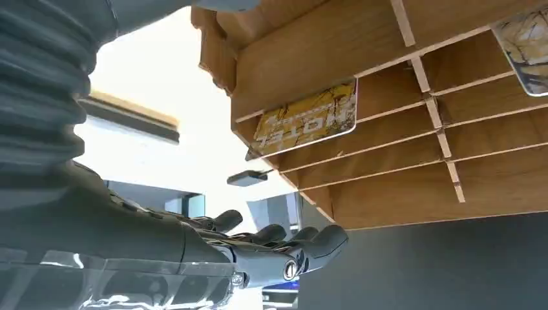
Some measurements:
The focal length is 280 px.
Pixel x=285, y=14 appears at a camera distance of 16 centimetres.
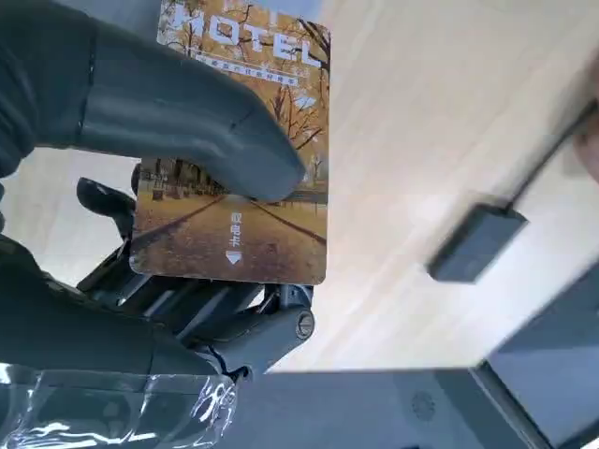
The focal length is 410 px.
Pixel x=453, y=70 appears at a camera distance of 22 centimetres.
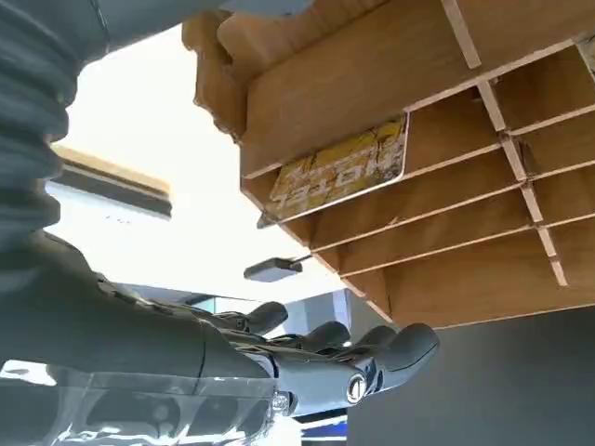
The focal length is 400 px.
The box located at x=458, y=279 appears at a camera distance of 22 centimetres.
